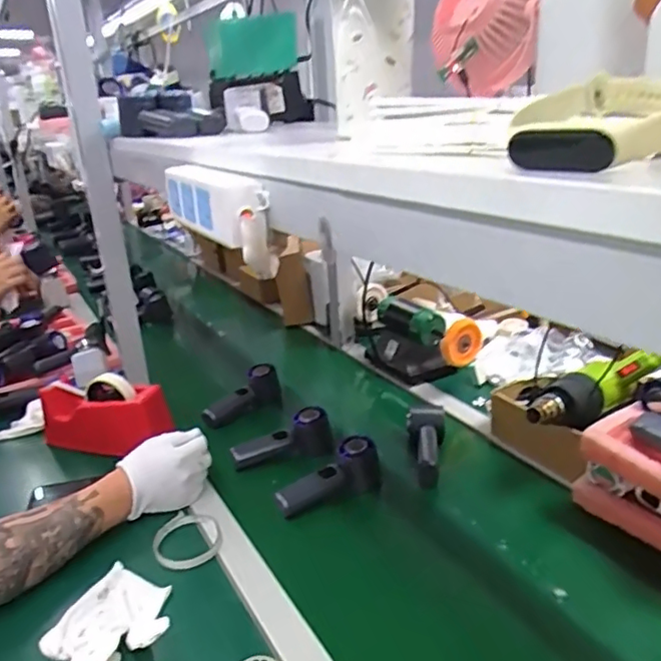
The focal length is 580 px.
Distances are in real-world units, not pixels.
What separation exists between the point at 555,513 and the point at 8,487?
890 mm

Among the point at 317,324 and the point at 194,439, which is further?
the point at 317,324

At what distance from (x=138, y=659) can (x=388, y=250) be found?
864mm

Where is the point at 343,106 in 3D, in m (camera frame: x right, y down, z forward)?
(0.012, -0.207, 0.542)

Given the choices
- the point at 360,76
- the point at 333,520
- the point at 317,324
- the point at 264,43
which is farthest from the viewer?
the point at 317,324

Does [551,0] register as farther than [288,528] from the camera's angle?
No

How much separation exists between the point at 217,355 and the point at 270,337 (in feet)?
0.672

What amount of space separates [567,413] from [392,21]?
50.5 cm

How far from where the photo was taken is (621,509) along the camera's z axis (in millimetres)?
689

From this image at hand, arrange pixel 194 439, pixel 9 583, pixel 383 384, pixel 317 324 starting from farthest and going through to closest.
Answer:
pixel 317 324 > pixel 383 384 > pixel 194 439 > pixel 9 583

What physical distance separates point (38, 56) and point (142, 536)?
1448mm

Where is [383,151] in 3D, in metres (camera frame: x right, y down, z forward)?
(0.035, -0.120, 0.394)

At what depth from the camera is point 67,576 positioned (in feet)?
2.185

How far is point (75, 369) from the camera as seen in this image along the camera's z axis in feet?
3.394

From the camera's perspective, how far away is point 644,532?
2.194ft

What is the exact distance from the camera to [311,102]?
3.468ft

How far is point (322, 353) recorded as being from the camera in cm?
126.6

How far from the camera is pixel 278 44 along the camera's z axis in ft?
3.327

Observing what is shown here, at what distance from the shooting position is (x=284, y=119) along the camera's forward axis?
1.038 meters

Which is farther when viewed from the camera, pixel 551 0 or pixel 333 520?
pixel 333 520

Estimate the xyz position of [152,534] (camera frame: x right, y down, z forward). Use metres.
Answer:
(-0.216, 0.247, 0.710)

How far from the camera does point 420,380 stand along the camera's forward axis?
1073 mm

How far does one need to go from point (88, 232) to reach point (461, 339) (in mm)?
1451
